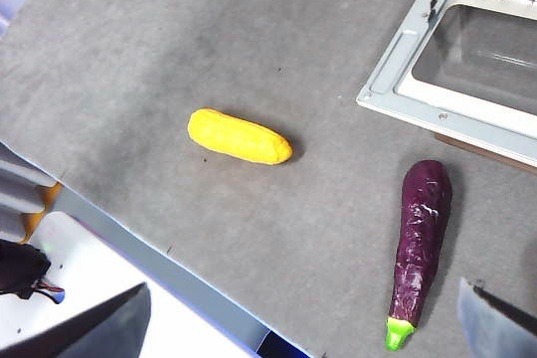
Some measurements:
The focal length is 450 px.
After a horizontal flip (left swapped with right), which half of the image would the eggplant seen at (426,201) be in, right or left?
Left.
To push the eggplant seen at (426,201) off the nearer of the photo's left and right edges, which side of it do I poke, right or left?
Left.
